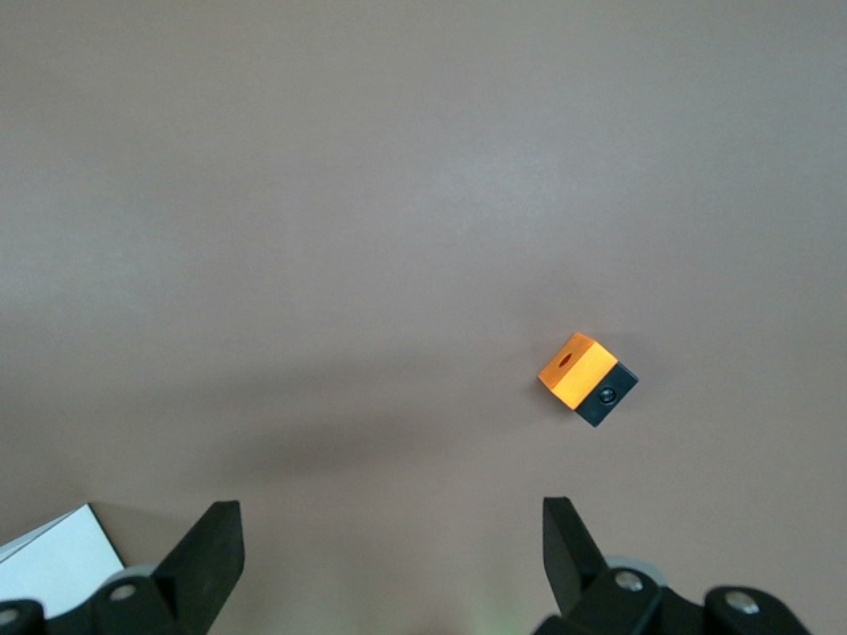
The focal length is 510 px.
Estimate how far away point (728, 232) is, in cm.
59.4
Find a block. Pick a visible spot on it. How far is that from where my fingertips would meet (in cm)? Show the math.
Where the fingertips would meet: at (393, 505), depth ≈ 16.4 cm
Block: at (584, 376), depth ≈ 54.1 cm
Forward = object depth - fingertip depth = 54.1 - 16.4 = 37.7 cm
Right of the fingertips ≈ 17.7 cm
Down from the fingertips ≈ 0.0 cm
Total distance = sqrt(forward^2 + right^2 + down^2) = sqrt(37.7^2 + 17.7^2 + 0.0^2) = 41.6 cm
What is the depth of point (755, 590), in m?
0.100
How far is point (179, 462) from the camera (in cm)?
63.8
